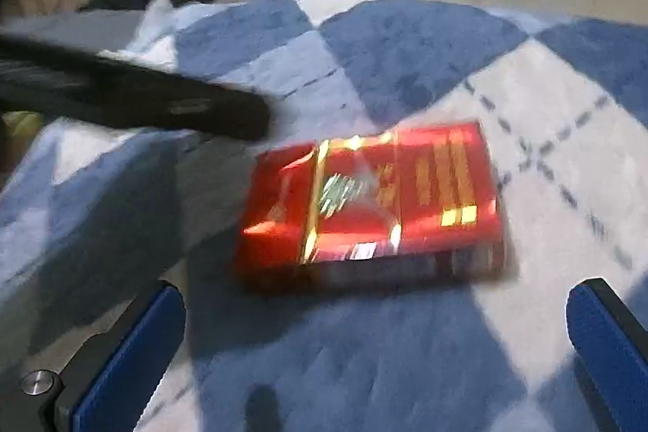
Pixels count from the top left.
camera to the red box distance pls
I need it in cm. Answer in JSON.

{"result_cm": 18.0}

